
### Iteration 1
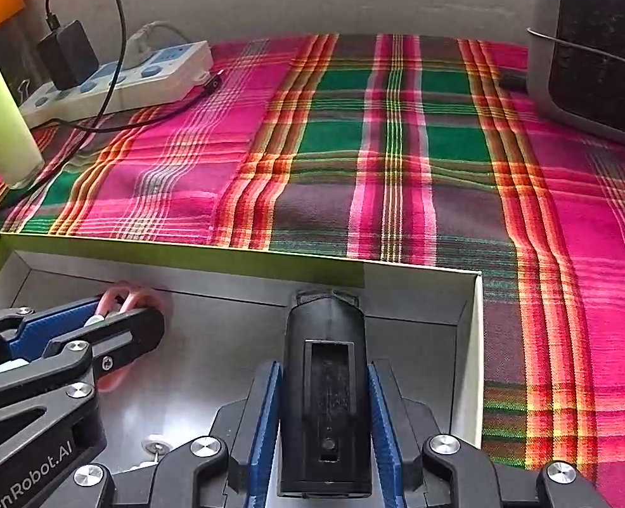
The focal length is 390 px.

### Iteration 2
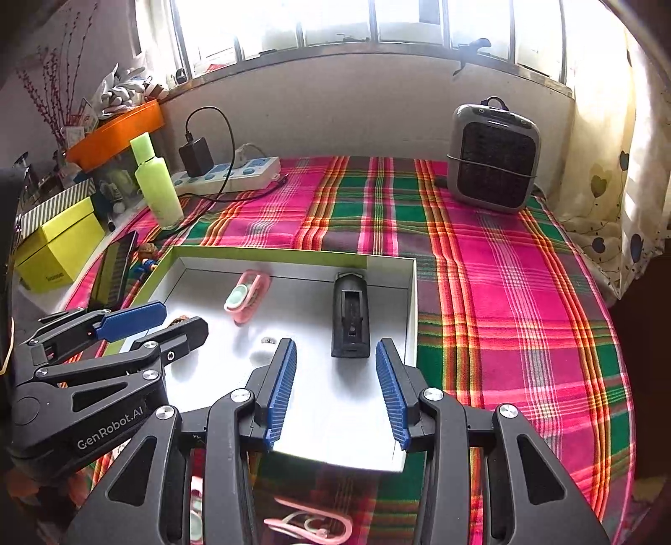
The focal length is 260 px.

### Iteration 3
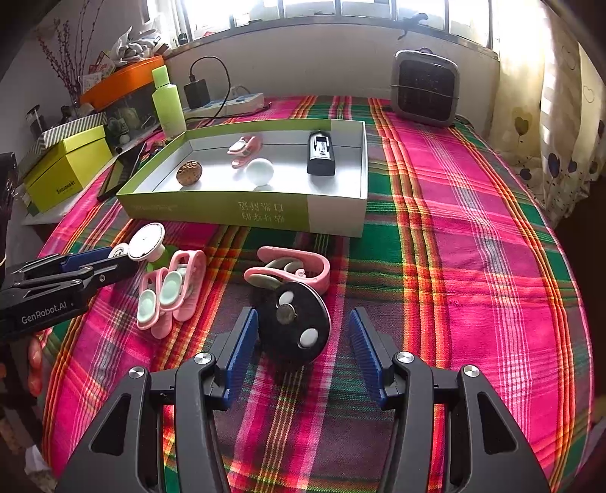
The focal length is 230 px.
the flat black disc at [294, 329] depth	4.1 in.
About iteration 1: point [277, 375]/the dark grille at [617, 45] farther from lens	The dark grille at [617, 45].
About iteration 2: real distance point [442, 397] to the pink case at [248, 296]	6.5 in.
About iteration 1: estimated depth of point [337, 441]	3.9 in.
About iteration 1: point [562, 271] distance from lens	5.8 in.
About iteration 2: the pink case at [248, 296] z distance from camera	7.9 in.
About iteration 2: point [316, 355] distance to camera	7.2 in.
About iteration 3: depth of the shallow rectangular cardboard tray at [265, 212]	6.4 in.
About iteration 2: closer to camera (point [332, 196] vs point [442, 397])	Point [442, 397].
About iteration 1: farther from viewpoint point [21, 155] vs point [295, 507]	Point [21, 155].
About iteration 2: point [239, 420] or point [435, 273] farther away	Point [435, 273].
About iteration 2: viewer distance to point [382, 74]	14.2 in.
